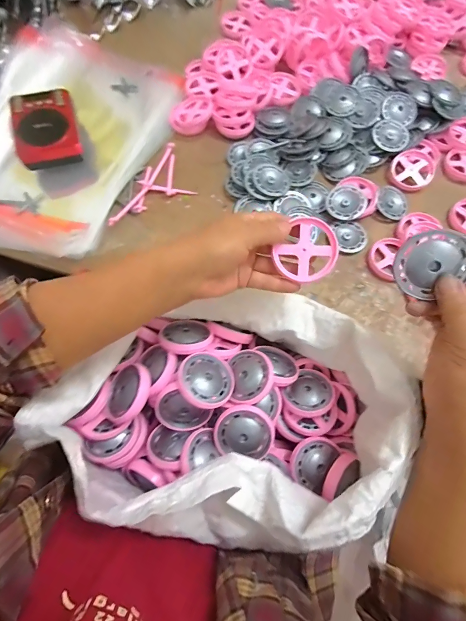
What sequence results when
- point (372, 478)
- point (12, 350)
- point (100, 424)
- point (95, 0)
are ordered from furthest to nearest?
point (95, 0) > point (100, 424) > point (372, 478) > point (12, 350)

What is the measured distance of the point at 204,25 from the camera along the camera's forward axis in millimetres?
658

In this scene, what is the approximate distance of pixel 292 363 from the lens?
0.393 metres

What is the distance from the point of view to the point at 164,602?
0.230m

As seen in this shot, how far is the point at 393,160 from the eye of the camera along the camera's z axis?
50.2 cm

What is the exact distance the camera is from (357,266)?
450 mm

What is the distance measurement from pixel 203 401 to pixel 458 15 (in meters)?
0.872

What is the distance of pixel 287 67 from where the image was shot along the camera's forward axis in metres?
0.578

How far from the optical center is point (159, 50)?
2.062ft

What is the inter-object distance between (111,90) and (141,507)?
652mm

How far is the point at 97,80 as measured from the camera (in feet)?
1.818

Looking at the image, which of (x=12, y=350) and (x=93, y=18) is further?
(x=93, y=18)

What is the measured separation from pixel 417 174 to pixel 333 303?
268 millimetres

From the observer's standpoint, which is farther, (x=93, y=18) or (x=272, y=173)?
(x=93, y=18)

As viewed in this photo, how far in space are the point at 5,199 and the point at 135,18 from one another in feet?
1.618

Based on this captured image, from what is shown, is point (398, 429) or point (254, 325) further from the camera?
point (254, 325)

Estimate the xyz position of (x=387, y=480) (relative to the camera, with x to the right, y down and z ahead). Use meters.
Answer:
(0.124, 0.137, 0.248)

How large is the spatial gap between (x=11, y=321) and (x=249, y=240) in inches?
7.50

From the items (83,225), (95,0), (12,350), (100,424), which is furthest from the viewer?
(95,0)

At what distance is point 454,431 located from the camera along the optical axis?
0.778 ft

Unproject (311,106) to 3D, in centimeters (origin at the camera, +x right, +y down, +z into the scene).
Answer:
(13.5, -35.0, 53.1)

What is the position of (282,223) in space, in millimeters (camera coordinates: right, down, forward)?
(47, -83, 295)

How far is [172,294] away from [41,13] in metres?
0.762
